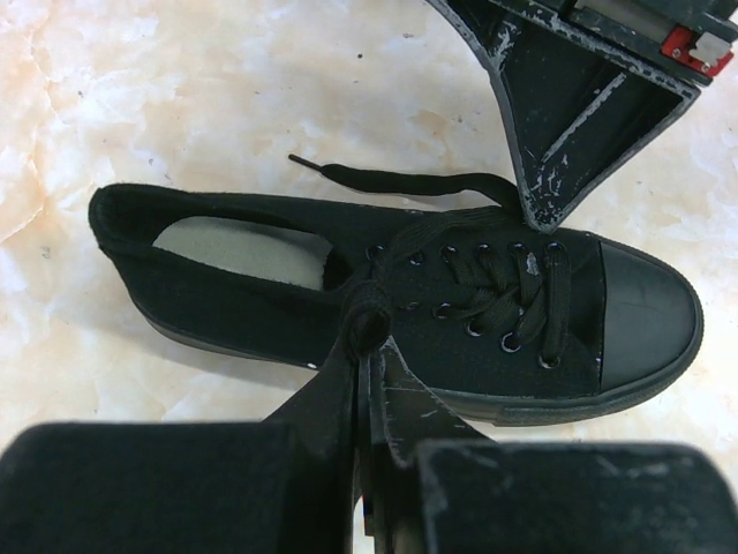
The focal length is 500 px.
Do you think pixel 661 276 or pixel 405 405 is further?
pixel 661 276

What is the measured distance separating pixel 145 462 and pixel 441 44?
299mm

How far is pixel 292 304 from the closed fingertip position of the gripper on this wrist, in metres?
0.055

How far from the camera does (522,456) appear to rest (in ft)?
0.111

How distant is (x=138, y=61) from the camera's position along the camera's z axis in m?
0.267

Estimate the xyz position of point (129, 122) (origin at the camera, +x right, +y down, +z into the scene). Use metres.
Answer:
(-0.124, -0.080, 0.257)

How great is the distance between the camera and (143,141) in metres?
0.255

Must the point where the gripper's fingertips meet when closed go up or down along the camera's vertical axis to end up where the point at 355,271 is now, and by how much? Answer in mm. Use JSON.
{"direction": "up", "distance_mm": 21}

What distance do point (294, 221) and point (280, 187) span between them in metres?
0.049

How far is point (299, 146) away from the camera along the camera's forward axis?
26.3 centimetres

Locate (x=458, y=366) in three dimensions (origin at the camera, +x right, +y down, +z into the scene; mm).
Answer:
(36, 36, 204)

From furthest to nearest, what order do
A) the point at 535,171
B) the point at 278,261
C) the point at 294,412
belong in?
1. the point at 278,261
2. the point at 535,171
3. the point at 294,412

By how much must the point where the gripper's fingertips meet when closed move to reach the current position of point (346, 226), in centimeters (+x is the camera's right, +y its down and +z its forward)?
(-0.9, -4.0, 6.0)

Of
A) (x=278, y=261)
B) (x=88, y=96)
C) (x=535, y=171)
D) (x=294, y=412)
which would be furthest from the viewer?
(x=88, y=96)

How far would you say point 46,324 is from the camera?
22.7 cm

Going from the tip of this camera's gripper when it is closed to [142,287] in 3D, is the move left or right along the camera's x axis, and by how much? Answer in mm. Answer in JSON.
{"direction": "left", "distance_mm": 87}

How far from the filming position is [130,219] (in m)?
0.213

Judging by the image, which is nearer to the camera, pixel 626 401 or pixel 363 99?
pixel 626 401

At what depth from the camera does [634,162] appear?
27.9cm

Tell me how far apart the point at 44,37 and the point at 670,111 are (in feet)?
0.993

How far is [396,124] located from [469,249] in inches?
3.93

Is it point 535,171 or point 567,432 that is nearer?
point 535,171

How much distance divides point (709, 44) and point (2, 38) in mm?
323

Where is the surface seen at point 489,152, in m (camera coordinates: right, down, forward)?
(0.066, -0.068, 0.272)

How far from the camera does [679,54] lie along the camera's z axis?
0.145m

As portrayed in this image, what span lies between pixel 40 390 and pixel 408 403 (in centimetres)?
20.1

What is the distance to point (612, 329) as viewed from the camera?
204mm
